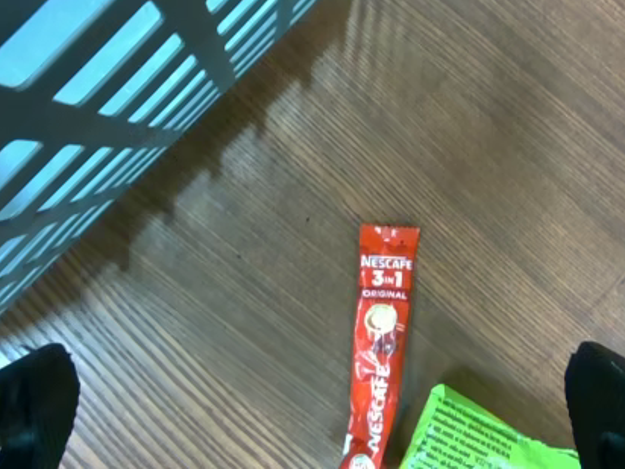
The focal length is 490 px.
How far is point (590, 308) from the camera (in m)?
0.30
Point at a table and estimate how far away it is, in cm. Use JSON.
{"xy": [566, 103], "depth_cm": 29.6}
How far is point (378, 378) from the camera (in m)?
0.28
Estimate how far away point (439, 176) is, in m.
0.29
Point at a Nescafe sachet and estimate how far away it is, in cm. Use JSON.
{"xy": [386, 340], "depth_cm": 28.0}
